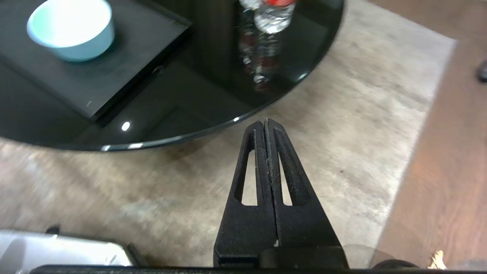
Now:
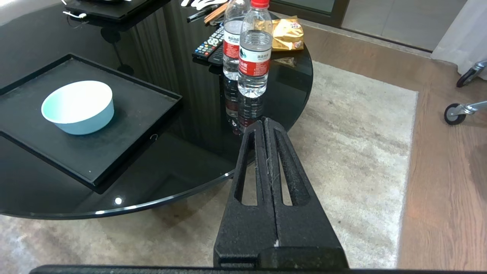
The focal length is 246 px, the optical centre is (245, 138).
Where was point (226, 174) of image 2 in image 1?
[234, 119]
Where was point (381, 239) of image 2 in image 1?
[378, 192]
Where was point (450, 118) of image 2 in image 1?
[483, 75]
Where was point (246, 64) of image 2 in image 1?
out of view
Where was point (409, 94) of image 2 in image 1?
[445, 43]
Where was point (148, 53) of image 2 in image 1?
out of view
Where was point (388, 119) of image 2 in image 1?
[414, 69]
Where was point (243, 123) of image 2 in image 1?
[258, 61]
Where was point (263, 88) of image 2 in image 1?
[286, 22]
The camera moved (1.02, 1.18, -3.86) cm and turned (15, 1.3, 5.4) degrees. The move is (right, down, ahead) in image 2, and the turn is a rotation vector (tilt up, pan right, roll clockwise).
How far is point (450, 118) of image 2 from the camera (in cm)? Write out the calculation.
Match in image 1: (483, 75)
Lens distortion: small
With the camera's turn undone = (483, 75) rotated by (-15, -1.3, -5.4) degrees = (459, 121)
Shift in x = 459 - 450 = 9 px, too small to triangulate
Depth: about 115.4 cm
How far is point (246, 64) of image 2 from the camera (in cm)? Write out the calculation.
Match in image 1: out of view, so can't triangulate
Depth: about 50.9 cm
